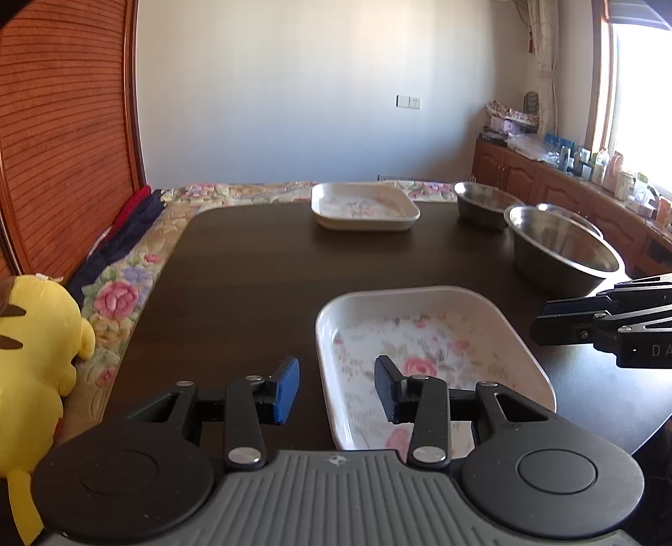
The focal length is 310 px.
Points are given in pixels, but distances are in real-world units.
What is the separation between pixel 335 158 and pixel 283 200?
983 mm

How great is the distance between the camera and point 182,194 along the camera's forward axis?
1.170 meters

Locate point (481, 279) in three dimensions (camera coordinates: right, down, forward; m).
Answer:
(0.154, -0.013, 0.316)

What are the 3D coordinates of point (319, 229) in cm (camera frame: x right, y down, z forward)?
(-2.4, -7.8, 39.0)

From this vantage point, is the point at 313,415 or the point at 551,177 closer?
the point at 313,415

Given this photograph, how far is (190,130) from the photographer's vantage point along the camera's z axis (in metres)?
1.710

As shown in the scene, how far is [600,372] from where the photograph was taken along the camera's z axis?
20.7 cm

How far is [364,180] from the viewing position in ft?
6.956

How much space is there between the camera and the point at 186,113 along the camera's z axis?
1.636 metres

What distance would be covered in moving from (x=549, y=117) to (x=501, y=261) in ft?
6.657

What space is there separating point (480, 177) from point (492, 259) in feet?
6.814

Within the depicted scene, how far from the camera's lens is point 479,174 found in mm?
2059

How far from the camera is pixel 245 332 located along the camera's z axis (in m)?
0.240

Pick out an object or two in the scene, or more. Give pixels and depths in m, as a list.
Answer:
- desk (261,269): 0.315 m

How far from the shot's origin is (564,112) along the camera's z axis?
142.0 cm

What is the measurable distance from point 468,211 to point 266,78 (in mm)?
1832

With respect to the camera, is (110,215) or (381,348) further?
(110,215)

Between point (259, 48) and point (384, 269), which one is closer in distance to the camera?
point (384, 269)
